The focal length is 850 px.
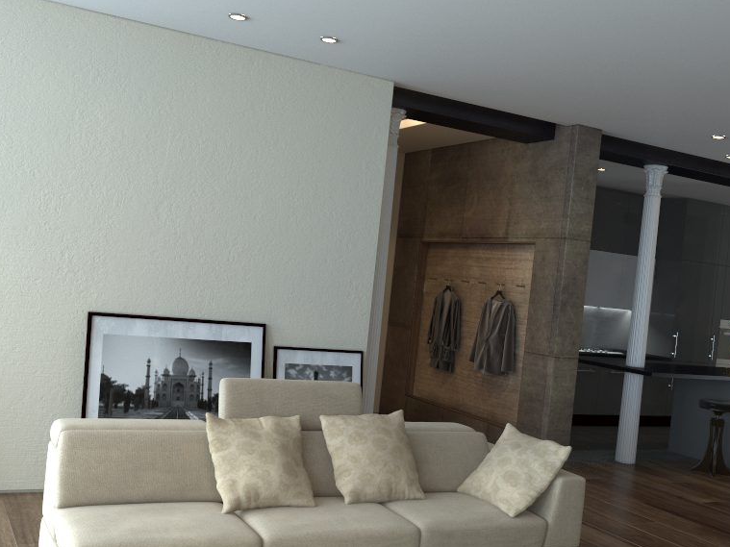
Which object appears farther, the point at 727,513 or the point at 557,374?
the point at 557,374

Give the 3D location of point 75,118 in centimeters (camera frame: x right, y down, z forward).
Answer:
(-178, -95, 533)

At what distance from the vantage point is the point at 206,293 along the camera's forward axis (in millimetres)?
5753

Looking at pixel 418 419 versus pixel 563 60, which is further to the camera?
pixel 418 419

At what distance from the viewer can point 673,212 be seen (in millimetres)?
11122

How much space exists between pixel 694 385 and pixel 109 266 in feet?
20.6

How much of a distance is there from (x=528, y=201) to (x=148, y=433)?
15.0 feet

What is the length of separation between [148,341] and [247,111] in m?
1.68

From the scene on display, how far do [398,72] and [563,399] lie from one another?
310 cm

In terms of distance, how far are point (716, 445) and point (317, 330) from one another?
14.1 ft

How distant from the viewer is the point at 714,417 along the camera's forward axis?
28.3 feet

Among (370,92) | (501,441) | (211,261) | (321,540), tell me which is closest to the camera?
(321,540)

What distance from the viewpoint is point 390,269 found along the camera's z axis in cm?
972

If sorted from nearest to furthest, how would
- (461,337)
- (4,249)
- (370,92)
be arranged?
(4,249) < (370,92) < (461,337)

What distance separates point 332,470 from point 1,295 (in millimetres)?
2336

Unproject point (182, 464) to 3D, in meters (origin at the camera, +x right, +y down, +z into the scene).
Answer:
(-0.86, 0.91, 4.04)

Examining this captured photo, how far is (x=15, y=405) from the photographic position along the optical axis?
5240 mm

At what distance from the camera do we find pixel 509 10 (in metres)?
4.48

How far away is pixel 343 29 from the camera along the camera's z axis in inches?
203

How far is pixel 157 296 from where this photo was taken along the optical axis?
5.60 metres

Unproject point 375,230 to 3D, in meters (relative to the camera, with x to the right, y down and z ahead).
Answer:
(0.08, -0.32, 6.32)

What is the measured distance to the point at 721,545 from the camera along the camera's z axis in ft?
18.2

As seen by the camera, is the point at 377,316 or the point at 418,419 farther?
the point at 418,419
